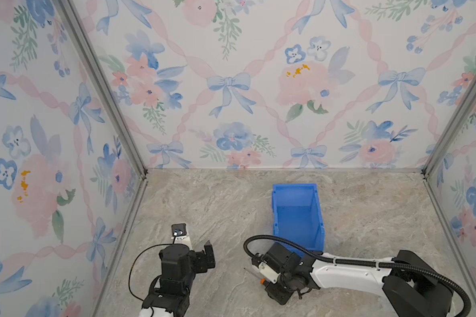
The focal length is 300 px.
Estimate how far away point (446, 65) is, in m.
0.923
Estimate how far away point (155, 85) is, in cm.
97.2
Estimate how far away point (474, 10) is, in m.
0.807
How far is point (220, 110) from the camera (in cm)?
104.9
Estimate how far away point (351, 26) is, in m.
0.846
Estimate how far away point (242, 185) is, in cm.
117.6
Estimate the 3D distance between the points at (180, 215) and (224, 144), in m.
0.321
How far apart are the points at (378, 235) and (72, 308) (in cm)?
96.1
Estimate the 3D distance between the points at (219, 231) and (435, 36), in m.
0.889
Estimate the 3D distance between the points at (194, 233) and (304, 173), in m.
0.501
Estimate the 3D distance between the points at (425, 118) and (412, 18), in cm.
35.4
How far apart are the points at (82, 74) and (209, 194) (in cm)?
54.6
